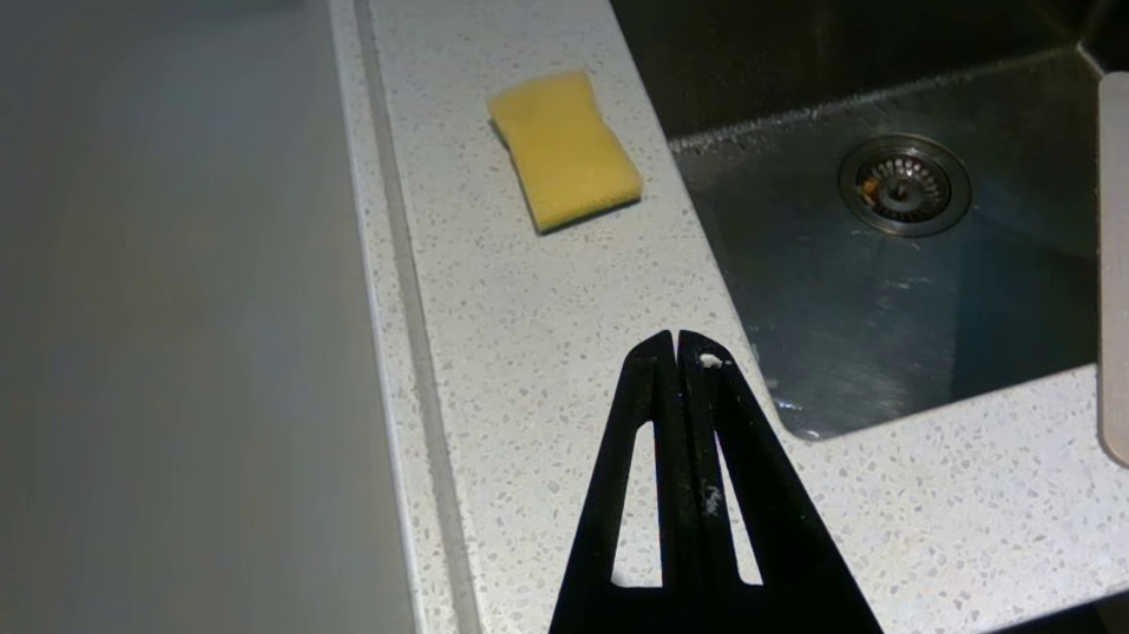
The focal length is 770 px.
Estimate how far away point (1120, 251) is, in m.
0.396
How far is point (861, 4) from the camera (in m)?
0.659
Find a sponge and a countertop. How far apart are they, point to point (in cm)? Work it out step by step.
Sponge: at (563, 150), depth ≈ 41.9 cm
Countertop: at (566, 301), depth ≈ 39.8 cm
Offset in the image plane ≈ 8.5 cm
Depth offset = 41.9 - 39.8 = 2.1 cm
Distance = sqrt(offset in the image plane^2 + depth offset^2) = sqrt(8.5^2 + 2.1^2) = 8.8 cm
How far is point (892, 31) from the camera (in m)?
0.690
